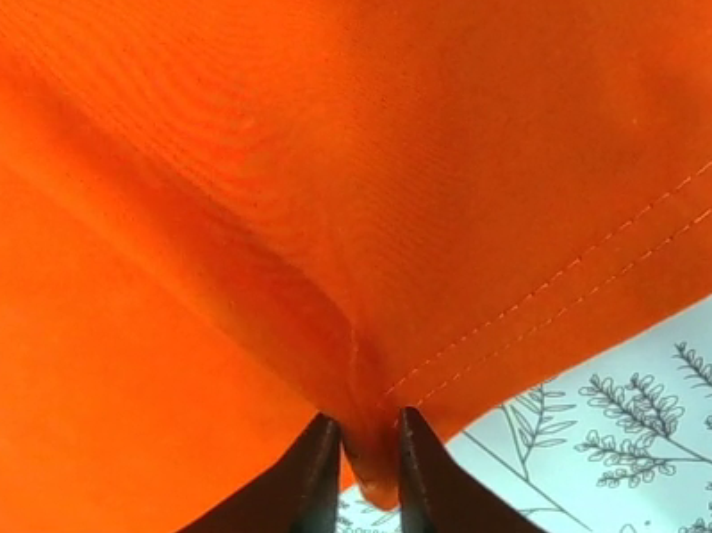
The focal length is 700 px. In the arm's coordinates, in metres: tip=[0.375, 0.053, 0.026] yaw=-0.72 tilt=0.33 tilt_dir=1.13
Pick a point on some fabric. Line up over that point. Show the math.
Fabric: pixel (181, 175)
Spot straight below the gripper: (369, 403)
Offset right in the image ≈ -0.036 m
Offset up in the image ≈ 0.049 m
Image right, in the arm's axes = (cos(yaw), sin(yaw)) = (cos(-0.72), sin(-0.72)) = (0.752, -0.659)
Image up, in the arm's axes = (-sin(yaw), cos(yaw)) = (0.659, 0.752)
Move = offset right * image right + offset up * image up = -0.036 * (0.752, -0.659) + 0.049 * (0.659, 0.752) = (0.005, 0.061) m
Target = tip + move = (0.375, 0.053) + (0.005, 0.061) = (0.380, 0.114) m
Distance to move = sqrt(0.005^2 + 0.061^2) = 0.061 m
Already lined up (within 0.02 m)? 0.061 >= 0.02, so no
